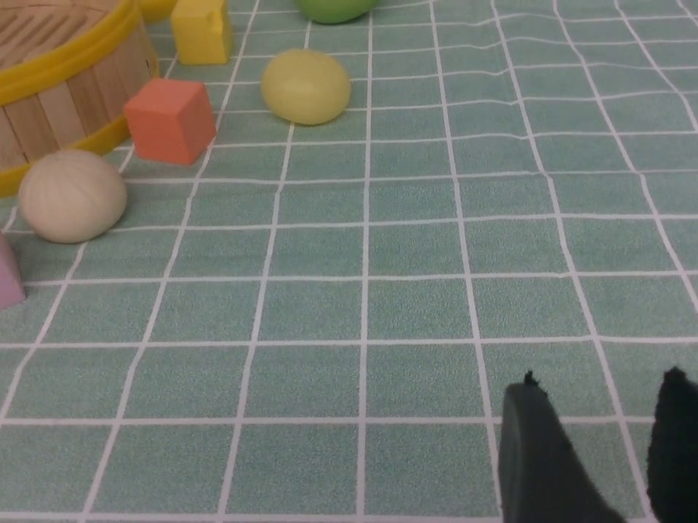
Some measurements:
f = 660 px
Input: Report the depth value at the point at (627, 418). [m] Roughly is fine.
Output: 0.24 m
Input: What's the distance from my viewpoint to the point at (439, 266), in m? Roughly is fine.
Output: 0.31 m
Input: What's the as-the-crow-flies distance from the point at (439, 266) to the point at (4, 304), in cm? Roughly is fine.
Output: 20 cm
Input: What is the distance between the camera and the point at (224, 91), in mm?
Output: 461 mm
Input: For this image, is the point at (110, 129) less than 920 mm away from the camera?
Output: yes
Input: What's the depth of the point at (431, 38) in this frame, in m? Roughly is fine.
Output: 0.47 m
